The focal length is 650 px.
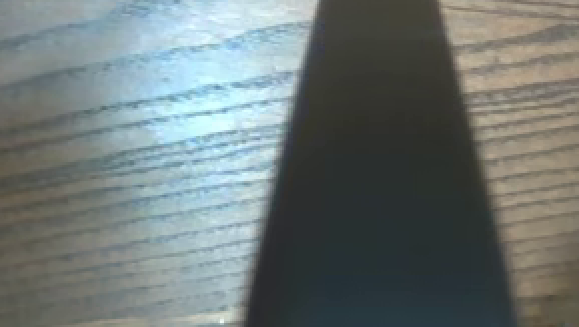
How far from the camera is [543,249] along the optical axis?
0.990 feet

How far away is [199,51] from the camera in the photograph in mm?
246

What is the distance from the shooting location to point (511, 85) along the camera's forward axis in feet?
0.961

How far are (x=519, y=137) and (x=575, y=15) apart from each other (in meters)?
0.065

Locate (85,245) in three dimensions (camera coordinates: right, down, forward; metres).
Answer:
(-0.072, 0.029, 0.234)

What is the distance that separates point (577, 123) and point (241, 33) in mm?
168

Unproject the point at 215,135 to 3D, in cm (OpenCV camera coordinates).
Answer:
(-2.7, -1.0, 24.9)

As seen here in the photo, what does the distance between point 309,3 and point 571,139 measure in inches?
5.66

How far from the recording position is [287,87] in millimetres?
259

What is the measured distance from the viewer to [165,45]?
242 mm

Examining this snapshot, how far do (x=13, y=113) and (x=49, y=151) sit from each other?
17 millimetres

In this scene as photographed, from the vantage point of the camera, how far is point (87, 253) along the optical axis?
0.234 meters

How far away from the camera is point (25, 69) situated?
0.227 m

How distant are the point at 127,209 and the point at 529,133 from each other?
18.2cm

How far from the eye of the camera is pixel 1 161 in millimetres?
225

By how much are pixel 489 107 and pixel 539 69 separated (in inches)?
1.29

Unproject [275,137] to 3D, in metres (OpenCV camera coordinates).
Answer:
(-0.005, -0.010, 0.257)

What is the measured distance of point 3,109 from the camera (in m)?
0.225
